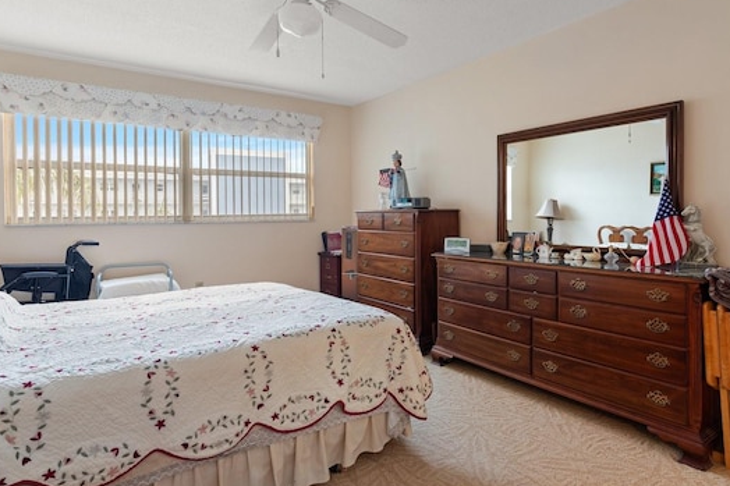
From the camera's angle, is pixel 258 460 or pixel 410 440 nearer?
pixel 258 460

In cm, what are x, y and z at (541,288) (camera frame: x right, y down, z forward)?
(115, 30, 276)

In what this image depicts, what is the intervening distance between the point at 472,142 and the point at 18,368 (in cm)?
351

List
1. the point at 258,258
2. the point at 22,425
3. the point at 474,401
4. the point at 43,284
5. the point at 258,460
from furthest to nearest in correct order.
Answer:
1. the point at 258,258
2. the point at 43,284
3. the point at 474,401
4. the point at 258,460
5. the point at 22,425

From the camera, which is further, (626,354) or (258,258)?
(258,258)

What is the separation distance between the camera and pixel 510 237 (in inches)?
138

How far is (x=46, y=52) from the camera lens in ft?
11.6

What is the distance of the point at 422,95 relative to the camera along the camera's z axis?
432 cm

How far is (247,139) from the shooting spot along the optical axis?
15.6 feet

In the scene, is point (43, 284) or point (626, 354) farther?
point (43, 284)

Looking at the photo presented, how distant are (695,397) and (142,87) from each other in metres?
4.84

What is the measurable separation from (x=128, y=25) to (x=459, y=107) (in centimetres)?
279

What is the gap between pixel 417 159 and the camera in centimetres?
444

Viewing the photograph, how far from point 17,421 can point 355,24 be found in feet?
7.56

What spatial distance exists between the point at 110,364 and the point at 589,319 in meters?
2.45

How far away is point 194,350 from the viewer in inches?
66.8

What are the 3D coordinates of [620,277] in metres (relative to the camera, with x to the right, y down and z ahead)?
(1.41, 0.19, 2.35)

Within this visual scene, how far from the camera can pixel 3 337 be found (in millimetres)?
1753

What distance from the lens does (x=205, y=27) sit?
304 centimetres

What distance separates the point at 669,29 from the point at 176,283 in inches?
173

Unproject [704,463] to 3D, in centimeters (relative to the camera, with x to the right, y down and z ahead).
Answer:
(163, 106, 207)

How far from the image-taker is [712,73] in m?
2.40

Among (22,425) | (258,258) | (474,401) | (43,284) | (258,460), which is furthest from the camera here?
(258,258)
